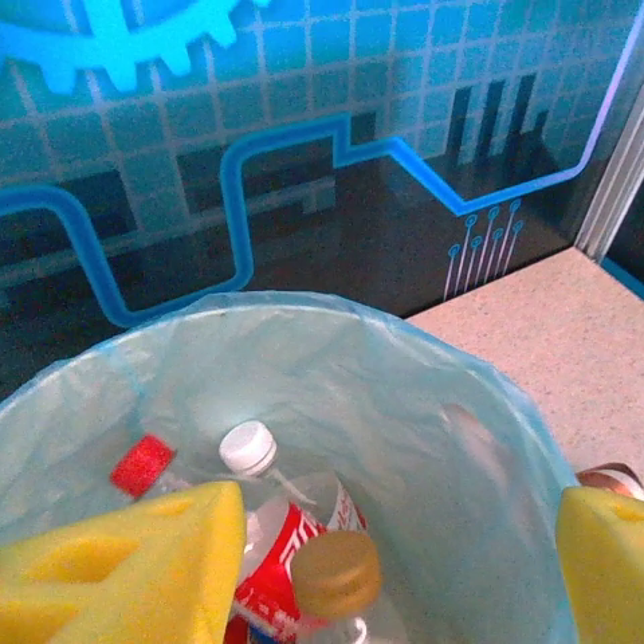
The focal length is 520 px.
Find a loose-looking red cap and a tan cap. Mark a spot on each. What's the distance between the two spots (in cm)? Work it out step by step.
Loose-looking red cap: pixel (141, 464), depth ~ 26.5 cm
Tan cap: pixel (336, 570), depth ~ 22.5 cm
Gap across the image ~ 10.9 cm
Depth gap = 26.5 - 22.5 = 4.0 cm
Total distance = sqrt(gap across the image**2 + depth gap**2) = sqrt(10.9**2 + 4.0**2) = 11.6 cm
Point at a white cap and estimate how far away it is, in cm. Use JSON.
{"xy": [247, 447], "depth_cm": 31.8}
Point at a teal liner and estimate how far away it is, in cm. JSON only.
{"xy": [366, 315], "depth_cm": 26.8}
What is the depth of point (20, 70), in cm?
29.7
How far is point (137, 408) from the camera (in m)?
0.268
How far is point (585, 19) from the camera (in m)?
0.520
